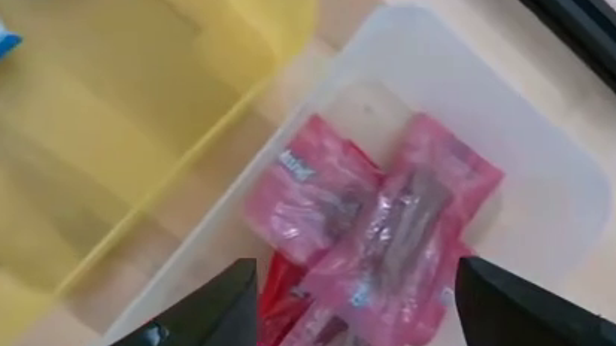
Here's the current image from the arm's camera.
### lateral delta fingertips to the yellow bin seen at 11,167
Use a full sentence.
The lateral shift required before the jaws line up with the yellow bin seen at 11,167 is 15.6cm left.

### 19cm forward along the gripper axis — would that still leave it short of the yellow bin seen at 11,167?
No.

